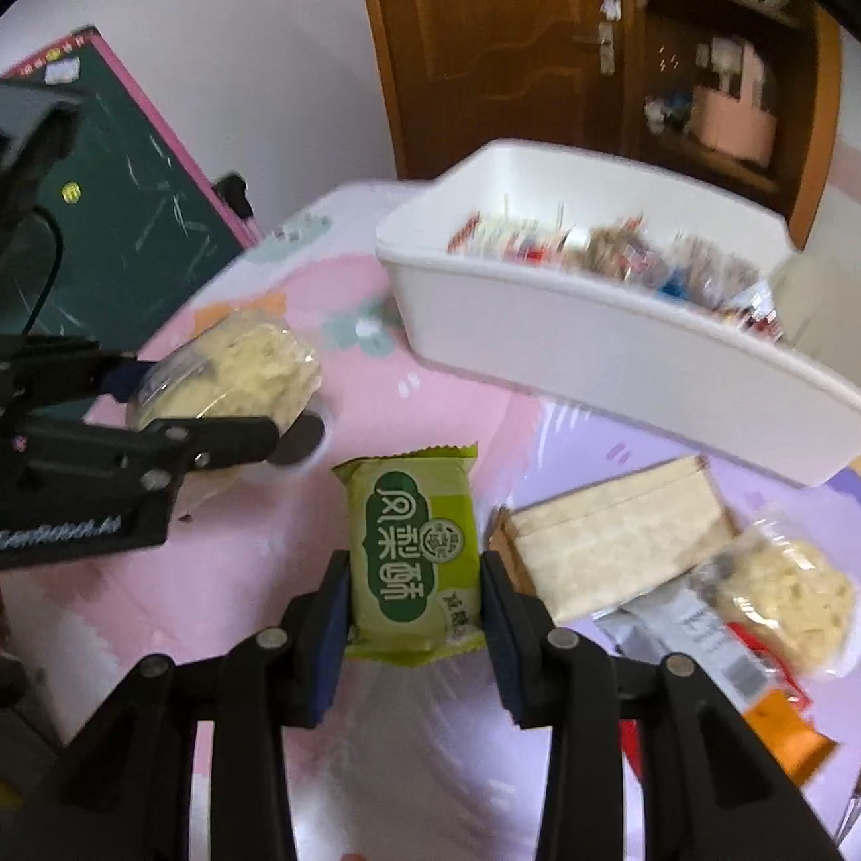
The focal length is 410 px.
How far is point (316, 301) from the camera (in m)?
0.319
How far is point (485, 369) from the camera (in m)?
0.232
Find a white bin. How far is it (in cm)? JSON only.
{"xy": [629, 354], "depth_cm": 17.0}
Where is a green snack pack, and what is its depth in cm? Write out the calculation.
Position in the image: (415, 560)
Edges: (351, 561), (478, 553)
Size in the image = sqrt((478 - 351)^2 + (561 - 553)^2) = 127 px
Real size ≈ 3.4 cm
Distance from the camera = focal length * real size / size in the image = 410 * 3.4 / 127 = 11.0 cm
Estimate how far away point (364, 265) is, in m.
0.342
